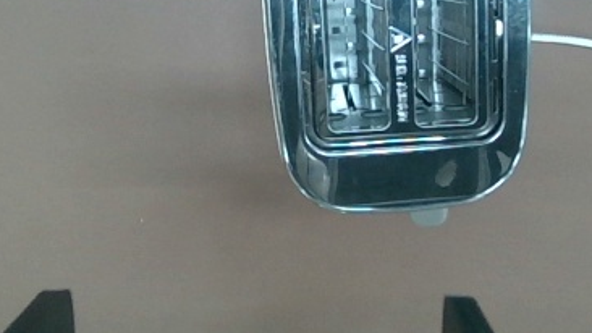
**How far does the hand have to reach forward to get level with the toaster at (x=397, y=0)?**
207 millimetres

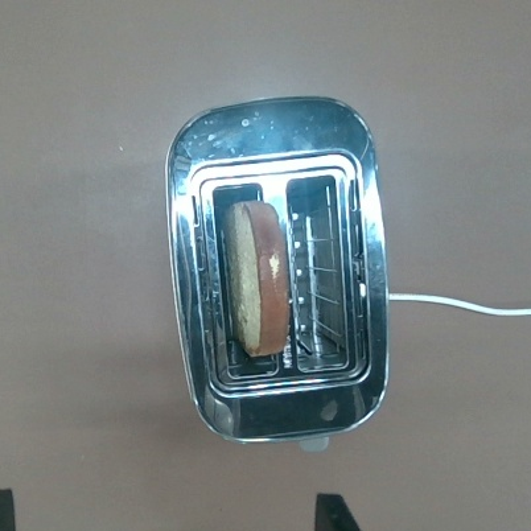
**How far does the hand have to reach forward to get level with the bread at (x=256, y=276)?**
164 millimetres

